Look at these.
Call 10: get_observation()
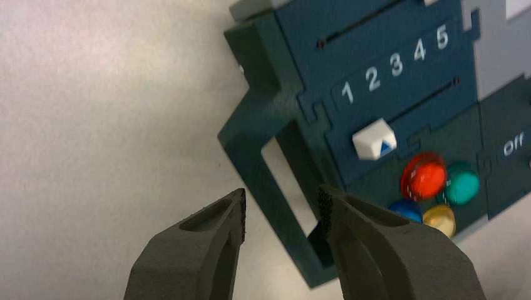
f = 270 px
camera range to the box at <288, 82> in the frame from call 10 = 124 millimetres
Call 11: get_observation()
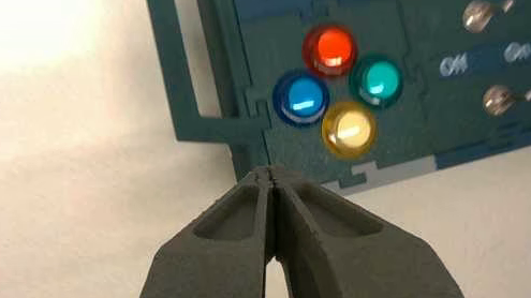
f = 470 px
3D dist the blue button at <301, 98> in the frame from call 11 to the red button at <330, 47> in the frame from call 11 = 34 millimetres
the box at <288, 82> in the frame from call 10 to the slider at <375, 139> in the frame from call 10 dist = 52 millimetres
